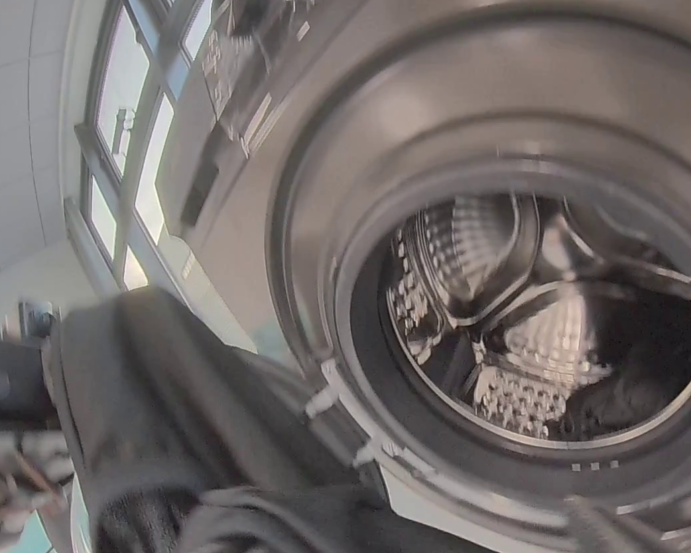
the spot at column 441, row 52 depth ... 6 in
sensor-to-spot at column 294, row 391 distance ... 13 in
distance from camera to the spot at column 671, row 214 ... 4 in
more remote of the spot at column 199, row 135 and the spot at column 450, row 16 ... the spot at column 199, row 135
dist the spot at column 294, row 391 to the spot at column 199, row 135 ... 10 in
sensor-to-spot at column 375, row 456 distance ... 14 in
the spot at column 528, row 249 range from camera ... 17 in
